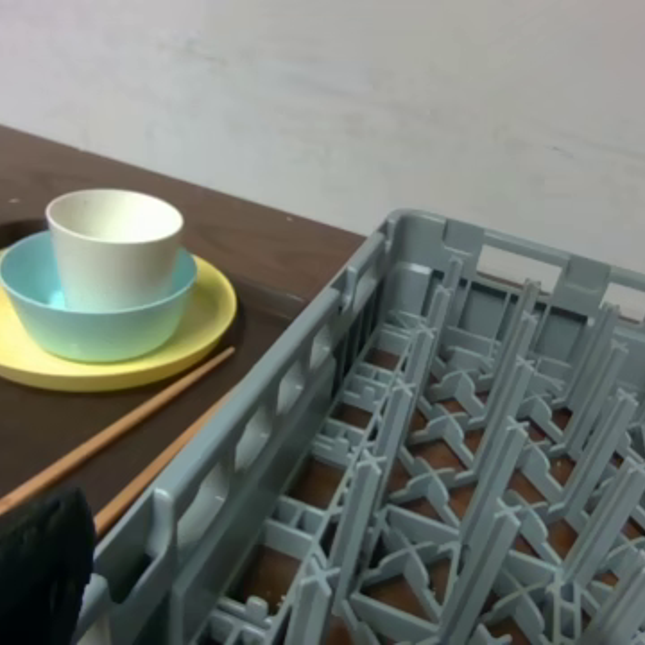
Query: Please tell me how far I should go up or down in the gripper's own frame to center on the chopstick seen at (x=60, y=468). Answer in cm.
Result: down by 11.7
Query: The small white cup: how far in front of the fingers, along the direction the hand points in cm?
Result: 28.7
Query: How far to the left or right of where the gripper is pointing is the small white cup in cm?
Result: left by 16.2
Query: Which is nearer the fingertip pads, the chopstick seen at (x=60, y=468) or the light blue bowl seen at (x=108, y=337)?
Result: chopstick
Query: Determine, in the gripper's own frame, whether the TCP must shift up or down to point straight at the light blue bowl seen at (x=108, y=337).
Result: down
